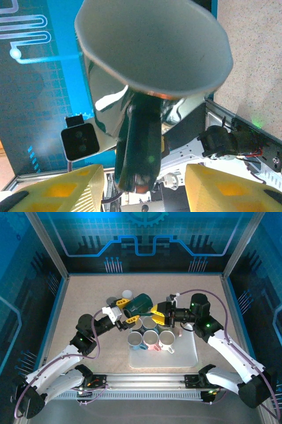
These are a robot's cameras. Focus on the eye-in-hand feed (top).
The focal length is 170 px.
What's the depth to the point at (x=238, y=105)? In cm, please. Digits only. 54.3
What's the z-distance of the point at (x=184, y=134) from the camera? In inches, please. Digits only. 32.5
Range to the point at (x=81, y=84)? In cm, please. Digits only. 70.6
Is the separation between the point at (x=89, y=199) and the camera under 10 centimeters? yes
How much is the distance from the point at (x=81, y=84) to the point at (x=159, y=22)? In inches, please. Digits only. 26.3
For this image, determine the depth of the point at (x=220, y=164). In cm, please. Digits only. 71.3
